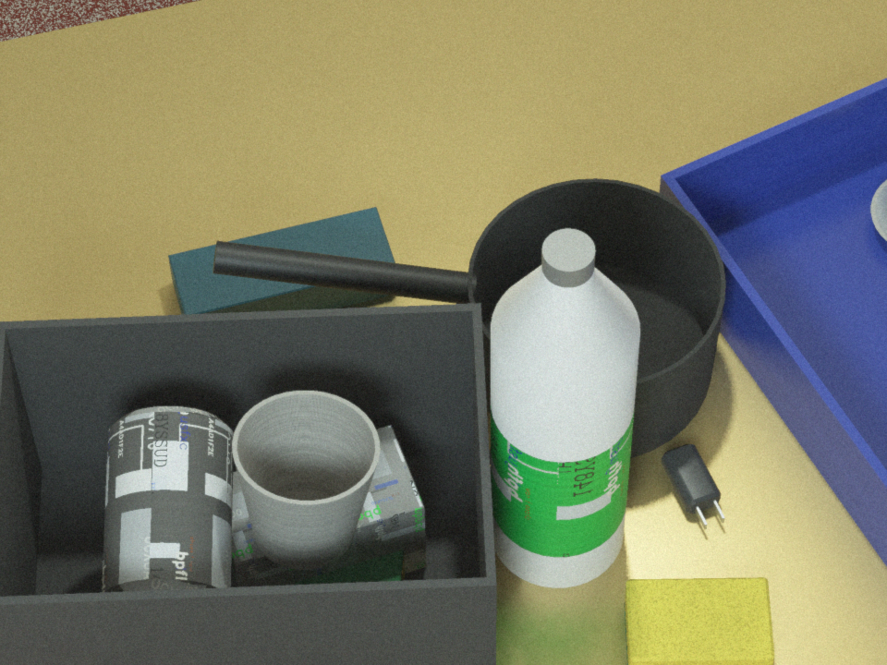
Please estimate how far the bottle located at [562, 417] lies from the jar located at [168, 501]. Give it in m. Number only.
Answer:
0.24
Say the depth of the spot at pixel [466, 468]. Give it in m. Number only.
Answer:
1.80
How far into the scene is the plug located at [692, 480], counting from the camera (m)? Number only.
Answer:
1.77
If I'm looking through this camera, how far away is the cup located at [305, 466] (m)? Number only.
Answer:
1.68
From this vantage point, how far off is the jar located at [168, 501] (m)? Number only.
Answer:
1.62
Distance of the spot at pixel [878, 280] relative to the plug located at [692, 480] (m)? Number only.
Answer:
0.22
